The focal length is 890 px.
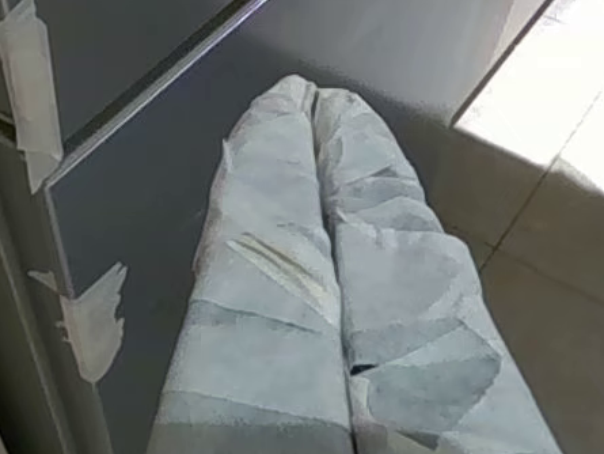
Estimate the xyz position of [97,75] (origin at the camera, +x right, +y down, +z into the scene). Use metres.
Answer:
(-0.099, -0.073, 0.415)

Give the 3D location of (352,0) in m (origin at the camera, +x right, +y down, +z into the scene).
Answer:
(0.035, -0.163, 0.628)

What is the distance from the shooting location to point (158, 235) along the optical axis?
0.54 m

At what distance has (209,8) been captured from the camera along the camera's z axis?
1.549ft

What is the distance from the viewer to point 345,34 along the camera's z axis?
0.65m

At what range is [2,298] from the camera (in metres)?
0.52

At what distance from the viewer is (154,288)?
0.57 meters

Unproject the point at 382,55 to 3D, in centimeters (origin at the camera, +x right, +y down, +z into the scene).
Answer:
(6.6, -14.6, 74.5)

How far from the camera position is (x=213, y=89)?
0.51 metres

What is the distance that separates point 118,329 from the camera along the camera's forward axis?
55.6 cm

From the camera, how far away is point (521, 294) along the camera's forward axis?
4.213 ft

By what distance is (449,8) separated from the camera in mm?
848

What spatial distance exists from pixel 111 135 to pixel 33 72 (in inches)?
2.76

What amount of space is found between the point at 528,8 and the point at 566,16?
184 millimetres
